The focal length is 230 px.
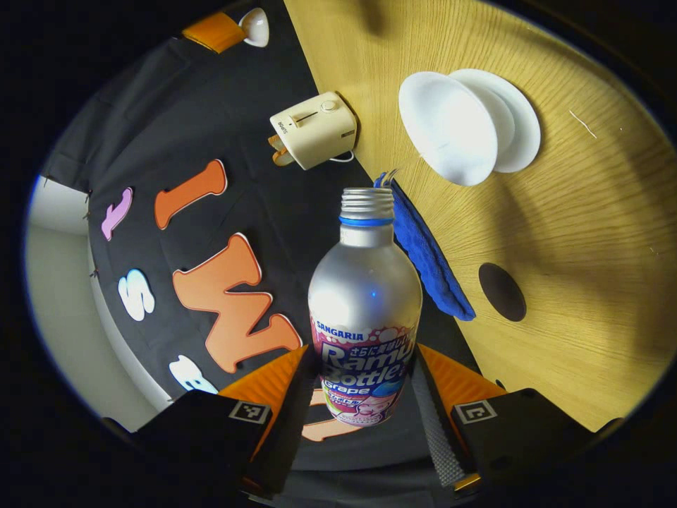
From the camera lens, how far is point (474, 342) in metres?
0.435

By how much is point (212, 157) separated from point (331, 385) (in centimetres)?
68.9

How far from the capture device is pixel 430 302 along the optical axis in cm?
51.0

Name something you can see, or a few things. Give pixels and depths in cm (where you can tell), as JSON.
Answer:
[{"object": "dark round coaster", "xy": [502, 292], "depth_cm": 22.4}, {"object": "desk", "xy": [585, 267]}, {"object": "bottle", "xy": [364, 311], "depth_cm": 9.2}, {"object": "blue cloth", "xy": [434, 261], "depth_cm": 38.8}, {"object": "toaster", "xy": [314, 130], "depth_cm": 38.2}, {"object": "cup", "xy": [448, 130]}]

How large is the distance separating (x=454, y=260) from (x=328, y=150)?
15.09 inches

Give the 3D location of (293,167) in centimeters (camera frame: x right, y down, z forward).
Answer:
(-12.6, -26.6, 56.6)

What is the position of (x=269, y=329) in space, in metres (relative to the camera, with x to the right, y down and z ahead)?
(-0.178, 0.212, 0.521)

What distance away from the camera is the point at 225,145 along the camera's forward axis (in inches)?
20.18

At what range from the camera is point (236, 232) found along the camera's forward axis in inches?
22.65

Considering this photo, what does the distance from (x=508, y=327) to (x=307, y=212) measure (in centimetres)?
52.4

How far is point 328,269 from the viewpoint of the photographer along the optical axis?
10.4 cm

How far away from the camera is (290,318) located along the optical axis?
0.520 meters

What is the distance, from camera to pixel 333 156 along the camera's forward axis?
0.527m

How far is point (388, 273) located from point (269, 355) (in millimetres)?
552

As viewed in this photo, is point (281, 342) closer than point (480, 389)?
No

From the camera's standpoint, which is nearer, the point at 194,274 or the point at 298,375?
the point at 298,375

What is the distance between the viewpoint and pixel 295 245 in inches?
21.80

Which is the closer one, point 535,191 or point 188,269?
point 535,191
